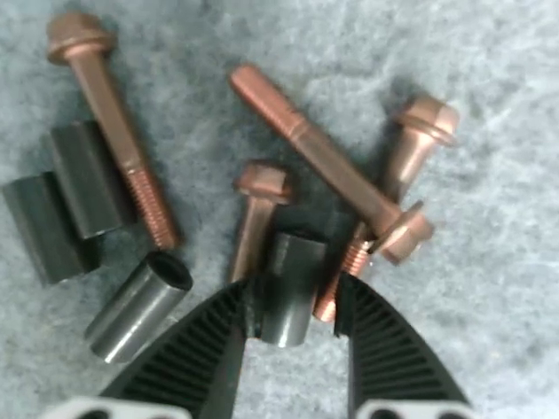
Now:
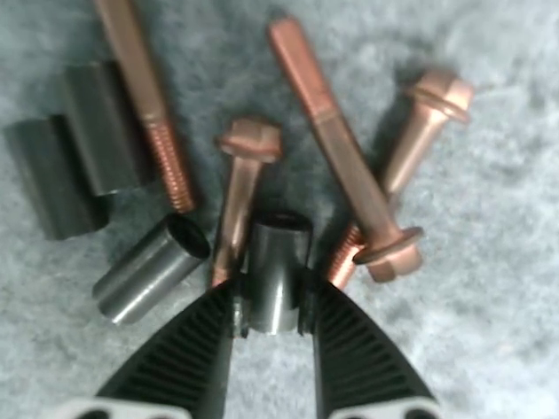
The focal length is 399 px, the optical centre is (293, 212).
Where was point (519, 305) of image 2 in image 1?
[503, 310]
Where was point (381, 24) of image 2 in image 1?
[324, 63]
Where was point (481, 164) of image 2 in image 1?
[437, 174]
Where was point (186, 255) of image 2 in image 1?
[169, 288]
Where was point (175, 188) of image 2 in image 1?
[155, 226]
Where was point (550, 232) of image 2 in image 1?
[518, 232]
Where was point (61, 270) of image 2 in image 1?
[59, 318]
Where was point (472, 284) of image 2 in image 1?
[450, 294]
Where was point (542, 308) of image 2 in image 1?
[528, 311]
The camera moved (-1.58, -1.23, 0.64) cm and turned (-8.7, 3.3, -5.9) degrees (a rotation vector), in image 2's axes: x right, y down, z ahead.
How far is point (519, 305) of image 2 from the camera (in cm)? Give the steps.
Match in image 1: (503, 310)
Lens distortion: small
Corrected for the turn = (503, 310) rotated by (8.7, -3.3, 5.9) degrees = (462, 265)
Parallax in x = 462 - 519 = -57 px
Pixels from centre = 462 - 293 = 169 px
Depth = (focal length * move right - pixels from centre * move ahead) / parallax = (399 * (-1.58) - 169 * 0.64) / (-57) = (-630.42 - 108.16) / (-57) = -738.58 / (-57) = 13.0 cm
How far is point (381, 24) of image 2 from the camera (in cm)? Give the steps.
Match in image 1: (324, 63)
Lens distortion: small
Corrected for the turn = (324, 63) rotated by (8.7, -3.3, 5.9) degrees = (322, -7)
Parallax in x = 322 - 381 = -59 px
Pixels from centre = 322 - 293 = 29 px
Depth = (focal length * move right - pixels from centre * move ahead) / parallax = (399 * (-1.58) - 29 * 0.64) / (-59) = (-630.42 - 18.56) / (-59) = -648.98 / (-59) = 11.0 cm
